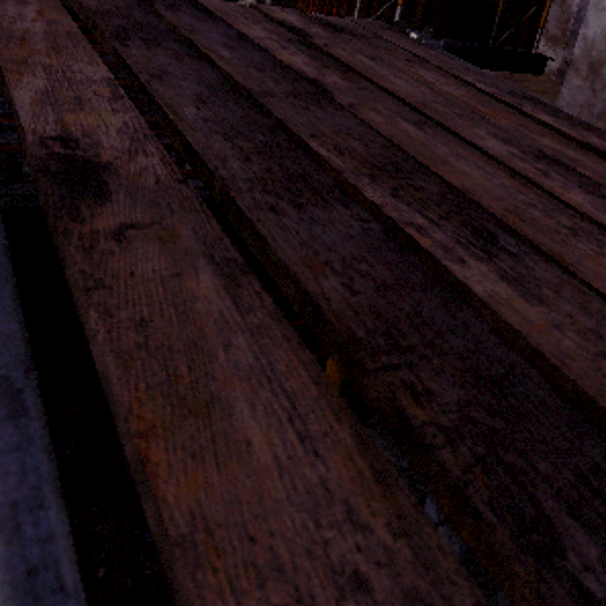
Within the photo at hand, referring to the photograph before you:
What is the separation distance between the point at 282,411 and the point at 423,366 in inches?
5.6

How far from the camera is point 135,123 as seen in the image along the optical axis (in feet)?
3.51

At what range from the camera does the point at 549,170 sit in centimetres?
121

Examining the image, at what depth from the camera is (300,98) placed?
131cm

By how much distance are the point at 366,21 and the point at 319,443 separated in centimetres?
209

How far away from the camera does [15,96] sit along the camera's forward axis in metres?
1.07

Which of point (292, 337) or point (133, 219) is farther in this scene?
point (133, 219)

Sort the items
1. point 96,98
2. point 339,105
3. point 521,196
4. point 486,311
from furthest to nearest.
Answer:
point 339,105, point 96,98, point 521,196, point 486,311

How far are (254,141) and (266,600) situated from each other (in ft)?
2.46

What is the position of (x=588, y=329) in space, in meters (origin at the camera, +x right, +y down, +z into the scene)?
(0.33, 0.03, 0.74)

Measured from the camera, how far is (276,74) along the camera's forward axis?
4.69 ft

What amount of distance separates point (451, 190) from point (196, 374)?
0.58 metres

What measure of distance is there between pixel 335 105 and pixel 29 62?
56 centimetres

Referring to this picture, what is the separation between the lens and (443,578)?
48cm

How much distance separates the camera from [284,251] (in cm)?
78

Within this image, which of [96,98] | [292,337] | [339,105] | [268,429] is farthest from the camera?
[339,105]

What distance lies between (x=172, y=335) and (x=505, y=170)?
74 cm

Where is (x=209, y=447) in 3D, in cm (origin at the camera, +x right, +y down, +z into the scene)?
(-7, 10, 55)

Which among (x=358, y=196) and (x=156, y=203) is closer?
(x=156, y=203)

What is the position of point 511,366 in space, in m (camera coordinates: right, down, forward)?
(0.21, 0.06, 0.66)

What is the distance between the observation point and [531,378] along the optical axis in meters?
0.65

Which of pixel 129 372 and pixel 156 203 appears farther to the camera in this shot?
pixel 156 203

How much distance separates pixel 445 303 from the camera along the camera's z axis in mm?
742
